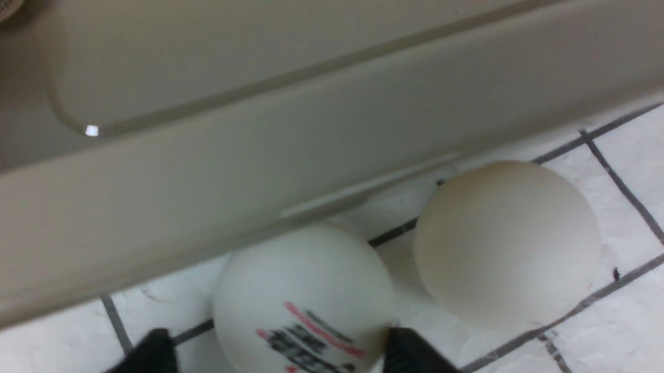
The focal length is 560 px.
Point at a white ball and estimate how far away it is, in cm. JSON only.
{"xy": [508, 234], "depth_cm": 12.3}
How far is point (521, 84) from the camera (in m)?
0.07
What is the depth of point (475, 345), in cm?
14.7
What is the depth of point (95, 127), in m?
0.16
